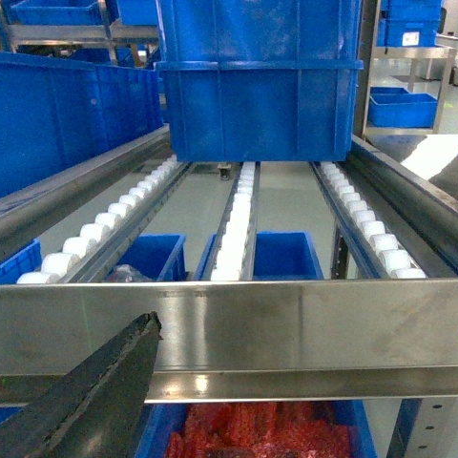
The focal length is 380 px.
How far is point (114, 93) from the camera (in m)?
0.751
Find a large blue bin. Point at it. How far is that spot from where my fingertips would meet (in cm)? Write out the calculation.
Where the fingertips would meet: pixel (311, 323), depth ≈ 10.1 cm
Large blue bin: pixel (211, 31), depth ≈ 60.9 cm
Ahead = object depth - fingertip depth = 60.9 - 10.1 = 50.8 cm
Right of the fingertips ≈ -11.4 cm
Down from the fingertips ≈ -35.2 cm
Distance = √(ahead² + right² + down²) = √(50.8² + (-11.4)² + (-35.2)²) = 62.8 cm
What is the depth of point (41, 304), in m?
0.241
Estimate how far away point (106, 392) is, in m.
0.074
